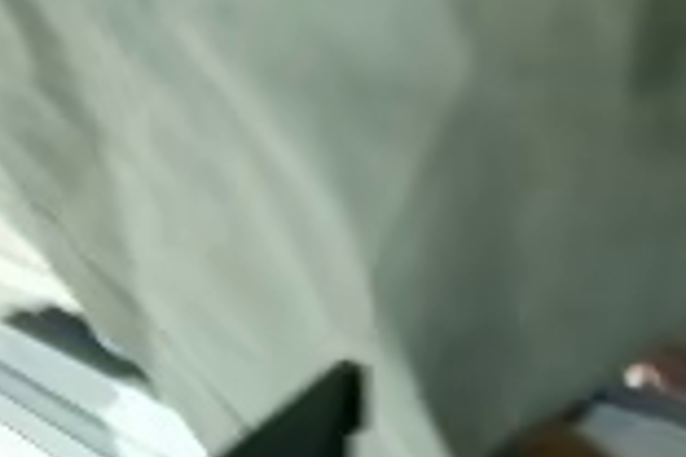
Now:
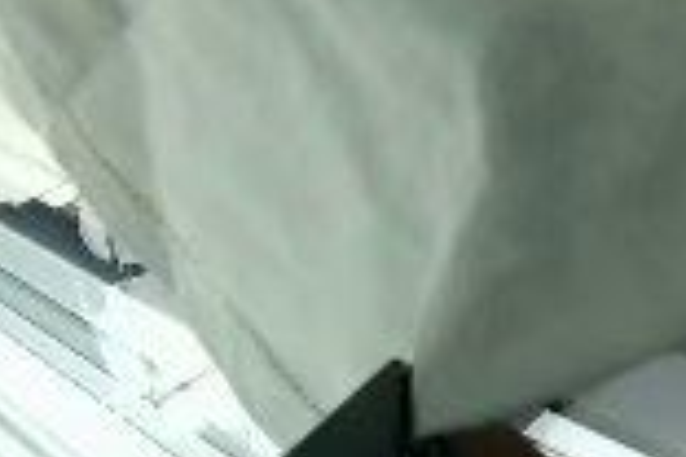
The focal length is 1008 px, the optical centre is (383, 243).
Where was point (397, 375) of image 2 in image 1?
on the gripper
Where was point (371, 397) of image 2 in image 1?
on the gripper
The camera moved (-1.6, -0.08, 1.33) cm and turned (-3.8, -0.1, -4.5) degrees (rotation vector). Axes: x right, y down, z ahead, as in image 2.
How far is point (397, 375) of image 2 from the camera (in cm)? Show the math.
Match in image 1: it moves with the camera, so can't triangulate
Depth by eye ≈ 15.6 cm
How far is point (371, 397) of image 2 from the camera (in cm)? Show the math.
Match in image 1: it moves with the camera, so can't triangulate
Depth by eye ≈ 14.6 cm
